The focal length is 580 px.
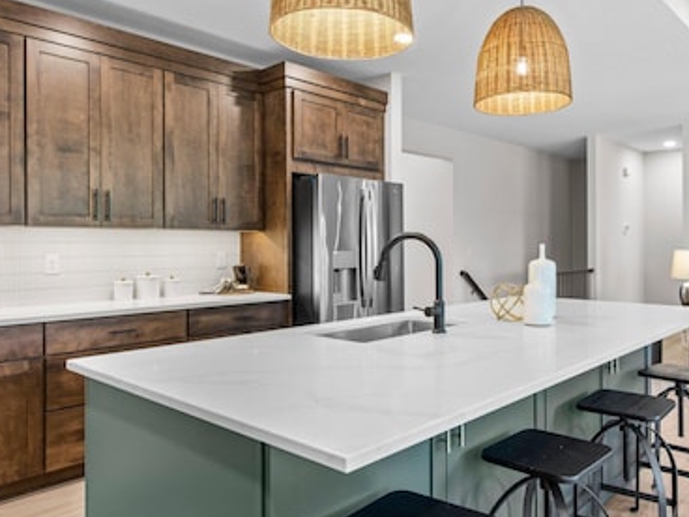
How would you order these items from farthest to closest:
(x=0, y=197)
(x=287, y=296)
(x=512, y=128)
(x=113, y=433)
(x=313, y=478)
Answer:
(x=512, y=128) → (x=287, y=296) → (x=0, y=197) → (x=113, y=433) → (x=313, y=478)

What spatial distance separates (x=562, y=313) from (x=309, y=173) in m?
2.16

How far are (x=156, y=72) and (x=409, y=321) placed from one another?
90.8 inches

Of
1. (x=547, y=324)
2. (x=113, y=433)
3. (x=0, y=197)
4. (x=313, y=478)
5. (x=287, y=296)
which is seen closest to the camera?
(x=313, y=478)

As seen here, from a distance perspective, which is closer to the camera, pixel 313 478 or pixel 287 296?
pixel 313 478

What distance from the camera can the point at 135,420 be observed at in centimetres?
157

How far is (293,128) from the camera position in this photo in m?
4.01

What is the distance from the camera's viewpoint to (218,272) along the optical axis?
430cm

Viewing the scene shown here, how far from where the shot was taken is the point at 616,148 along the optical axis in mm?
7100

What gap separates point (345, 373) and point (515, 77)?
1.27m

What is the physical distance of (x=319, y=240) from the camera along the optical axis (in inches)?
153

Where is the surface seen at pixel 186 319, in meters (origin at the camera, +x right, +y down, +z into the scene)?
(-0.89, 0.35, 3.50)

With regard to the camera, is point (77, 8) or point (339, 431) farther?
point (77, 8)

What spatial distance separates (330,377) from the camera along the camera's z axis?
4.74ft

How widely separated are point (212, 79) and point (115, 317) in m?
1.68

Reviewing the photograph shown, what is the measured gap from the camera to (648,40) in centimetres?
354

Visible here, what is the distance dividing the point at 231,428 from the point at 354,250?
297 centimetres

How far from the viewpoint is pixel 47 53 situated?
10.7 feet

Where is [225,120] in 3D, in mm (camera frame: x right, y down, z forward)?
(-779, -930, 4012)

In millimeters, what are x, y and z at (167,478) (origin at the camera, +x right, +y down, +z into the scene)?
(-414, 526, 1468)

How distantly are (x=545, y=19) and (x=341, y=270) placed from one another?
2314 millimetres

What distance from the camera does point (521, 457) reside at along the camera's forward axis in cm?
156

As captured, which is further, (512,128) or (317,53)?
(512,128)
